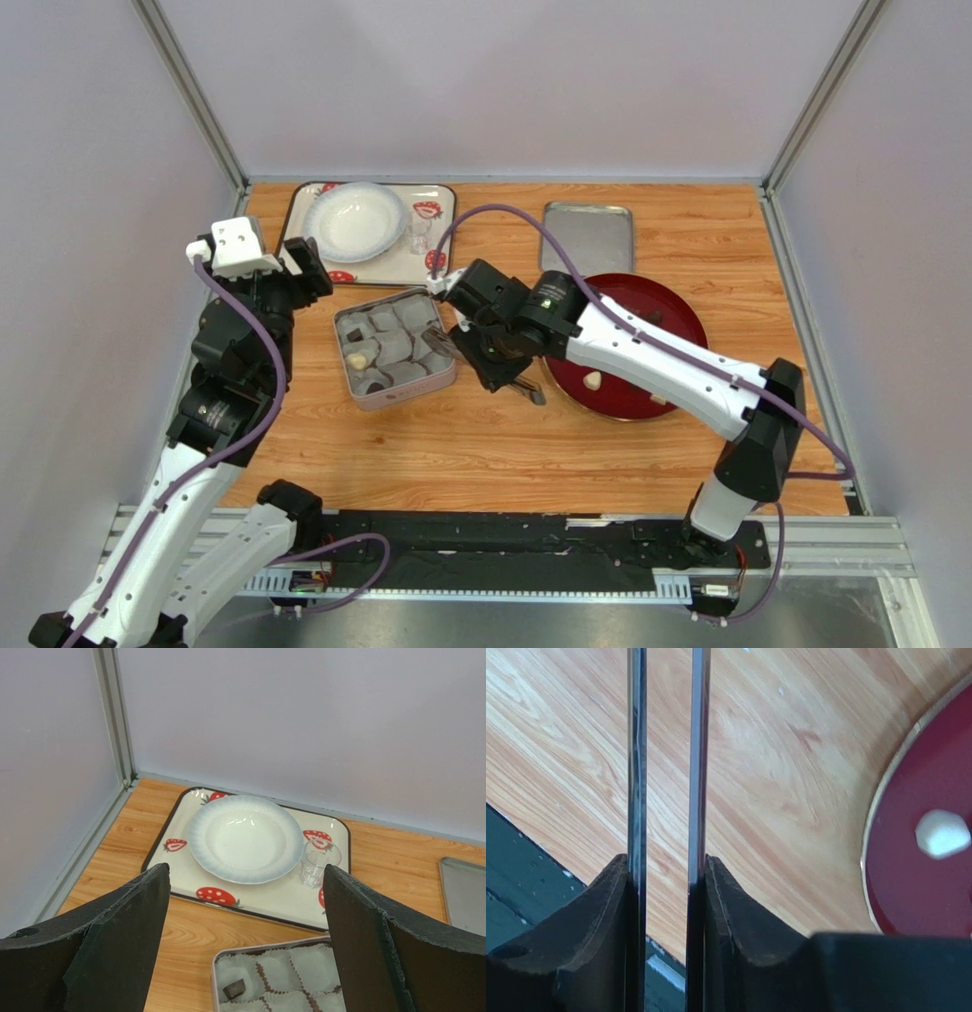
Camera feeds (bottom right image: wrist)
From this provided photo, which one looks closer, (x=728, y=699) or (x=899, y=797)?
(x=728, y=699)

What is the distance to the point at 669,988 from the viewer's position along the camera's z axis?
0.409 m

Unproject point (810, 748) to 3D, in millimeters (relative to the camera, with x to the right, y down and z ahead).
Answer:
(55, -57, 319)

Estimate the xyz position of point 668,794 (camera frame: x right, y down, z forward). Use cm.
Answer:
(-4.5, -2.6, 32.8)

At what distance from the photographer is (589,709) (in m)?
0.296

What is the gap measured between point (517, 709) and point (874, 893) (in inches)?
11.61

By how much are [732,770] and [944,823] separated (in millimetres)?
149

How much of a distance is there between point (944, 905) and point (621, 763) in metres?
0.274

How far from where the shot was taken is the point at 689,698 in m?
0.297

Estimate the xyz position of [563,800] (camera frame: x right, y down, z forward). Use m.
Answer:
(-0.124, -0.022, 0.324)

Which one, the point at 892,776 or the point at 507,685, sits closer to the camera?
the point at 507,685

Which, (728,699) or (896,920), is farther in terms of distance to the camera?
(896,920)

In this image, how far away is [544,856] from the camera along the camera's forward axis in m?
0.343

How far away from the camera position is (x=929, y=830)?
1.101 feet

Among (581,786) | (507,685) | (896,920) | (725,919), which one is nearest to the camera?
(725,919)

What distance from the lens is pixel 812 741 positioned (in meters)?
0.317

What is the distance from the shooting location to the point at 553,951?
69 millimetres

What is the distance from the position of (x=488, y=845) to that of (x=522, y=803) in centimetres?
4.8

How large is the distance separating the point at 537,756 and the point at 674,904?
6.33 inches

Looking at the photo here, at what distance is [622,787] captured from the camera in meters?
0.323

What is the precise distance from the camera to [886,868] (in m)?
0.363

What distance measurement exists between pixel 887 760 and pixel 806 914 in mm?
138

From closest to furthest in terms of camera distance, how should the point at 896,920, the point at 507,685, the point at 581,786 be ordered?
the point at 507,685 < the point at 581,786 < the point at 896,920
